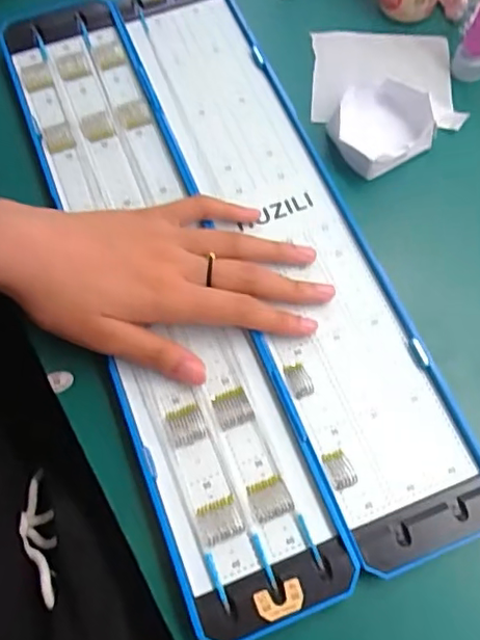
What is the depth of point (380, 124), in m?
0.42
